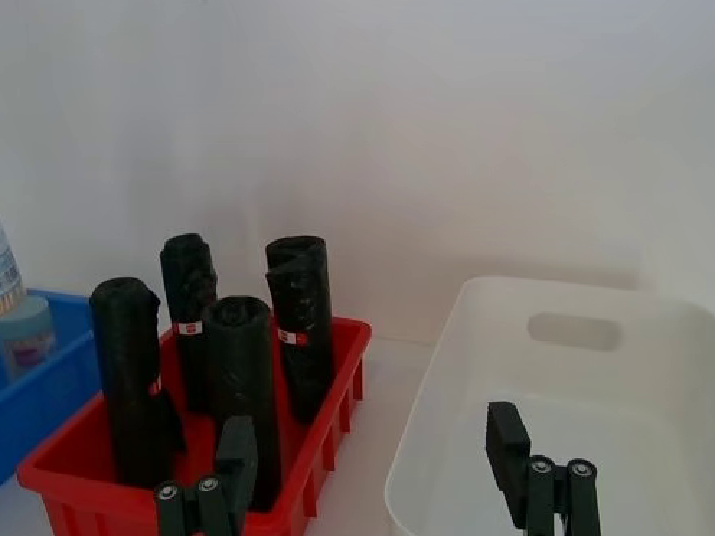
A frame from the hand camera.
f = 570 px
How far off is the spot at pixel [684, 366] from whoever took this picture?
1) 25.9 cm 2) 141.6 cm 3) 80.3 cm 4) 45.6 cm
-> 4) 45.6 cm
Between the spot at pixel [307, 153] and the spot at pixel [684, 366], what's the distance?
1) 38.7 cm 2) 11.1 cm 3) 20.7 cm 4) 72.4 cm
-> 1) 38.7 cm
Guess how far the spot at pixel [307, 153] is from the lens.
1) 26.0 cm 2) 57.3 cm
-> 2) 57.3 cm
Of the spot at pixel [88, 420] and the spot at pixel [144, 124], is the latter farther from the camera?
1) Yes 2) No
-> 1) Yes
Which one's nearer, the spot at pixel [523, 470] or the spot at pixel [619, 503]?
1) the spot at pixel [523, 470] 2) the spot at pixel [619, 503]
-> 1) the spot at pixel [523, 470]
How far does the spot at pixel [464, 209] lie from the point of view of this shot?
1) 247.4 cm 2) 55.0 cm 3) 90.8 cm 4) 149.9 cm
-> 2) 55.0 cm
